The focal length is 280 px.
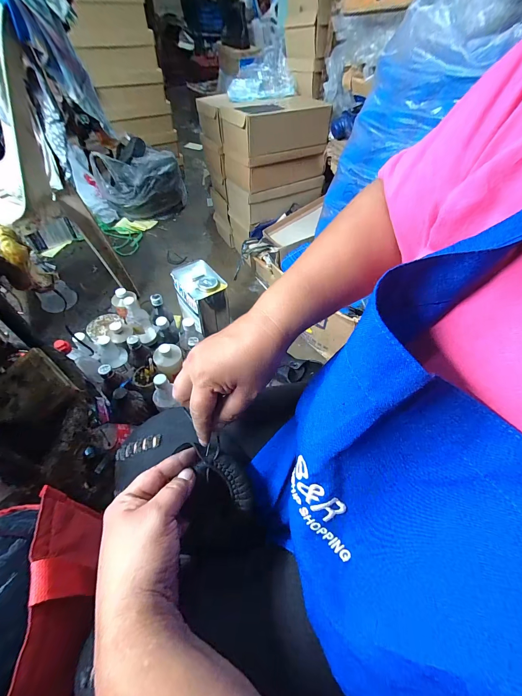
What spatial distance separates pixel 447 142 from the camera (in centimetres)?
19.6

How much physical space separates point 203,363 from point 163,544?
0.135m

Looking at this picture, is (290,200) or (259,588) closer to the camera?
(259,588)

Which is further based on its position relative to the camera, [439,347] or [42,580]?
[42,580]

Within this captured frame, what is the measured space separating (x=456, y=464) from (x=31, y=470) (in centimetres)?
50.7

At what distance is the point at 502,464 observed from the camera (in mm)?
120

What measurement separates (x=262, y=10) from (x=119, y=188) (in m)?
1.367

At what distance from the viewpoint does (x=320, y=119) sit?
2.997ft

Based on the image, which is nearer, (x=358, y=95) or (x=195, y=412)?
(x=195, y=412)

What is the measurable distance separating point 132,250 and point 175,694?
1350 millimetres

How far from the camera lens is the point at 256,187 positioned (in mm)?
937

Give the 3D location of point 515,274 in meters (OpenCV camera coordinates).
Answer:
(0.117, -0.034, 0.130)

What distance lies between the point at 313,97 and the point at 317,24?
178 millimetres

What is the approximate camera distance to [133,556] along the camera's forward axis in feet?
0.620

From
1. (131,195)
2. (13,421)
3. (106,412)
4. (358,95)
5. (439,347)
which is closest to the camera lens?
(439,347)

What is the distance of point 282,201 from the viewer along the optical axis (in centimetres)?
102.2

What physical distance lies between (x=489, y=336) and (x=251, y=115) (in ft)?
3.140

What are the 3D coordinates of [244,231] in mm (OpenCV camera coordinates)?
(-62, -446, 1081)

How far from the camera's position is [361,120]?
65.5 cm

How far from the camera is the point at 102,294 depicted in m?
1.058

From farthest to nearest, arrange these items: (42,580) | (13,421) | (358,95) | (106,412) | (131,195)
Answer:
1. (131,195)
2. (358,95)
3. (106,412)
4. (13,421)
5. (42,580)

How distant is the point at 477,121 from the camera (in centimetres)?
16.9

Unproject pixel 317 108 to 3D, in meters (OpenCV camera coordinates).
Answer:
(0.173, -0.739, 0.873)
